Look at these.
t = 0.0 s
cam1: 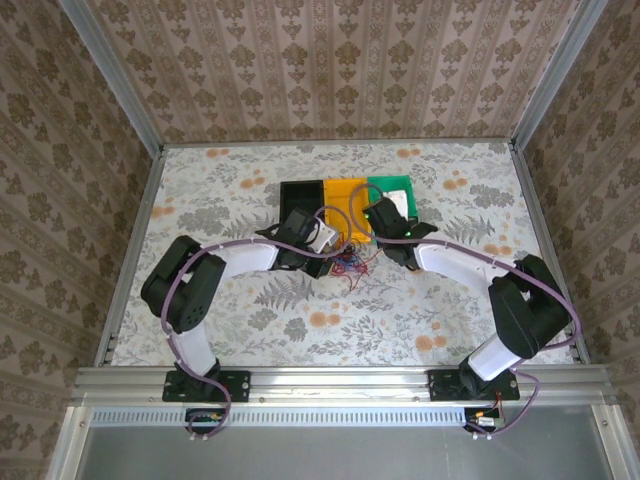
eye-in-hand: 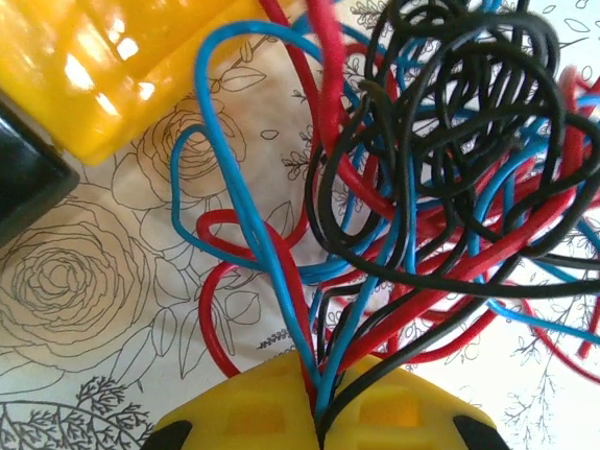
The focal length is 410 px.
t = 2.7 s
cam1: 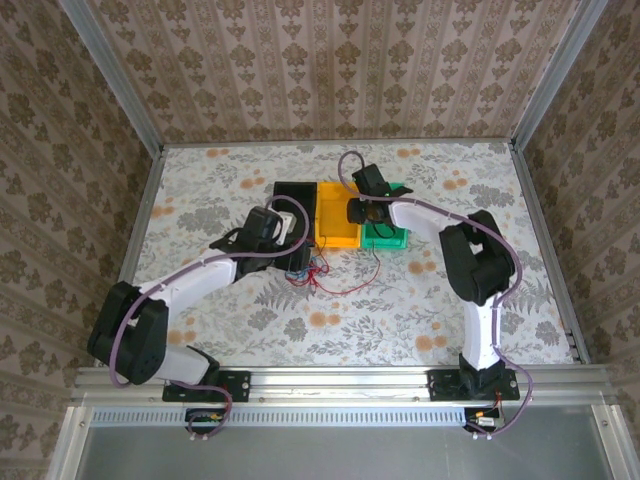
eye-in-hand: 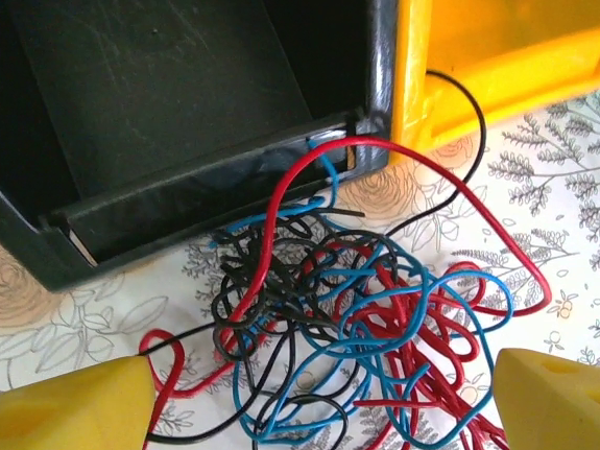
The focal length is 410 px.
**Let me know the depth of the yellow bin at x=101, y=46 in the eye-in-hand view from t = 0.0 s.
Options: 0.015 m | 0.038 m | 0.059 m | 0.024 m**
0.059 m

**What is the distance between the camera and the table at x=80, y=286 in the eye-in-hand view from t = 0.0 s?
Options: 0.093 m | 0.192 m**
0.093 m

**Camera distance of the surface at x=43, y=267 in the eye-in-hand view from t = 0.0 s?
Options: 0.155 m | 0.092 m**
0.092 m

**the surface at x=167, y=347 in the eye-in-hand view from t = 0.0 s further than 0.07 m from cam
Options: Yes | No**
Yes

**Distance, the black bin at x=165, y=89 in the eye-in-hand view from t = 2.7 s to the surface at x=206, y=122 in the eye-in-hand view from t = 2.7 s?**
0.021 m

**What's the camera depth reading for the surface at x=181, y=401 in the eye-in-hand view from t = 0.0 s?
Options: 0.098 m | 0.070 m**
0.098 m

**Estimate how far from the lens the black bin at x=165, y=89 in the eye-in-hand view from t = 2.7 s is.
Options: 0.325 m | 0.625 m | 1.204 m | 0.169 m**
0.169 m

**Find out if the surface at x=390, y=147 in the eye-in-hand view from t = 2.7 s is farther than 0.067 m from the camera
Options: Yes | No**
Yes

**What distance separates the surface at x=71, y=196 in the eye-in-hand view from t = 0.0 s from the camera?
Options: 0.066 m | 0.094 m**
0.094 m

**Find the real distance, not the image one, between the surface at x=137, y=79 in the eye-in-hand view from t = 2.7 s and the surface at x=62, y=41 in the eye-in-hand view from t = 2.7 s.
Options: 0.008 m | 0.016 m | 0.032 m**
0.032 m

